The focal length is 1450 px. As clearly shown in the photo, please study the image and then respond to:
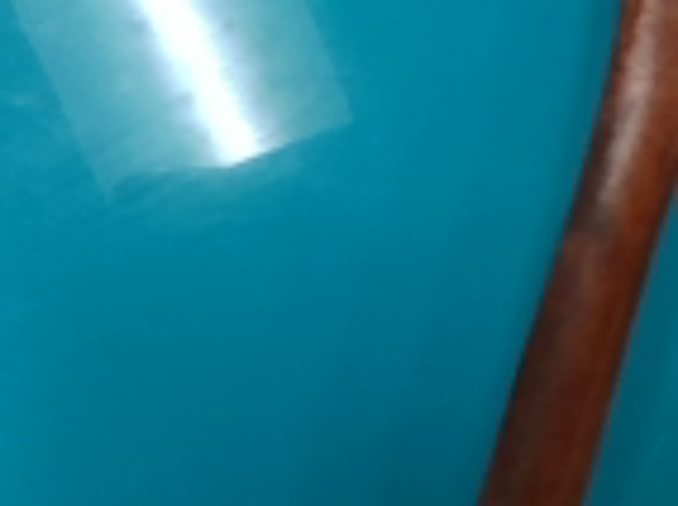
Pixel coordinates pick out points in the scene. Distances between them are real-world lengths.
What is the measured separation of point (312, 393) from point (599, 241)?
0.111 feet

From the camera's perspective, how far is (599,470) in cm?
13.7

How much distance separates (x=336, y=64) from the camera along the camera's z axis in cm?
13.9

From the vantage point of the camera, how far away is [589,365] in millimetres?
124

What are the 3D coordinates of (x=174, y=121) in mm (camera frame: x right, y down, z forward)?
(-16, -13, 141)

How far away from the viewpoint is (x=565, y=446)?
0.125m

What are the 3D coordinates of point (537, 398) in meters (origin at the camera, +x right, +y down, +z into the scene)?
(0.017, 0.013, 0.125)

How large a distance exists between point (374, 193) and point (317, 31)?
0.054ft

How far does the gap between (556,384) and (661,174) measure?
0.066 ft

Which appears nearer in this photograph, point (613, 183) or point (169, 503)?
point (613, 183)

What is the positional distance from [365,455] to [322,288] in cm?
1.6

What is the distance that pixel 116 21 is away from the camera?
14.1 cm

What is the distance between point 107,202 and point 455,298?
0.035 meters

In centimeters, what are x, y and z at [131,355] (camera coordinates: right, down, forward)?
(-2.0, 1.0, 14.3)

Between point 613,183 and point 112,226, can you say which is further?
point 112,226

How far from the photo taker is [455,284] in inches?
5.44

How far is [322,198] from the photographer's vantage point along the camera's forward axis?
0.140m

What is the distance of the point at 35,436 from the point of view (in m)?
0.145

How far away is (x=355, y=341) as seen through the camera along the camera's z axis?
140 mm
